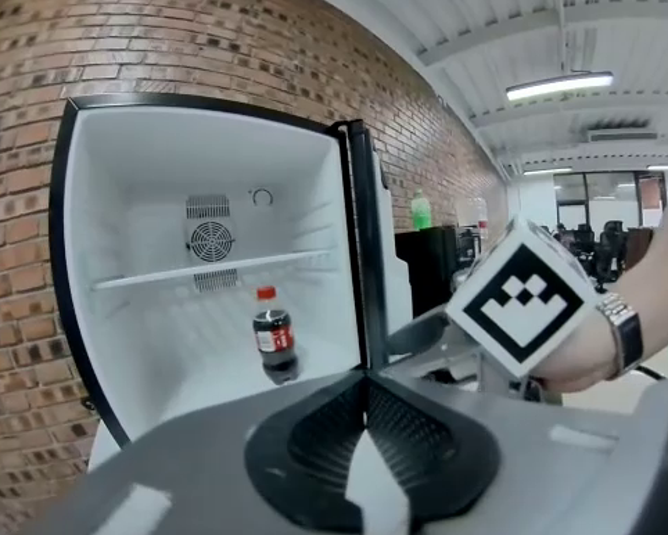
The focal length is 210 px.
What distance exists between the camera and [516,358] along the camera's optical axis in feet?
0.288

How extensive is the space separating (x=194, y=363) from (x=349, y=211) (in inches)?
17.30

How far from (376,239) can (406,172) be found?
106.1cm

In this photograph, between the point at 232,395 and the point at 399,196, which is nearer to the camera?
the point at 232,395

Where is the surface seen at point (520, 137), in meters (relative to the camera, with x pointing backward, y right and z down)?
(-2.595, 3.340, -2.445)

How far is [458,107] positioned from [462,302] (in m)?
2.941

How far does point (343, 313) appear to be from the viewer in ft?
1.251

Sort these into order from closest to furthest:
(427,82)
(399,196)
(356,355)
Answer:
(356,355), (399,196), (427,82)

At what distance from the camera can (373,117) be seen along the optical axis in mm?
970

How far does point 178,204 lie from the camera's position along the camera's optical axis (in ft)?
1.200

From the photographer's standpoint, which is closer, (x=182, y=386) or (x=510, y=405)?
(x=510, y=405)

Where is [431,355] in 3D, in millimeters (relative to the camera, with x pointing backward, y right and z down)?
(-140, 73, 67)

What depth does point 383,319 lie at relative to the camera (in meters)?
0.353

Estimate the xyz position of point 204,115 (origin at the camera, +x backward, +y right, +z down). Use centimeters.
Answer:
(-21.5, -16.9, -19.2)

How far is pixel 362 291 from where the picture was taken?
1.176 feet

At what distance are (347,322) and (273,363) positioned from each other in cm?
14.7

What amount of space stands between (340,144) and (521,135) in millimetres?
4485

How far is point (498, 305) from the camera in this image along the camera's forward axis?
0.094 m

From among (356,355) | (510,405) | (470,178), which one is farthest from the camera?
(470,178)

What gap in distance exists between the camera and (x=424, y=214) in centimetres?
94.0

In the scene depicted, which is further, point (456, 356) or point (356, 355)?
point (356, 355)

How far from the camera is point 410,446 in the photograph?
0.217 feet

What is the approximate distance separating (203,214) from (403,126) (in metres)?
1.309
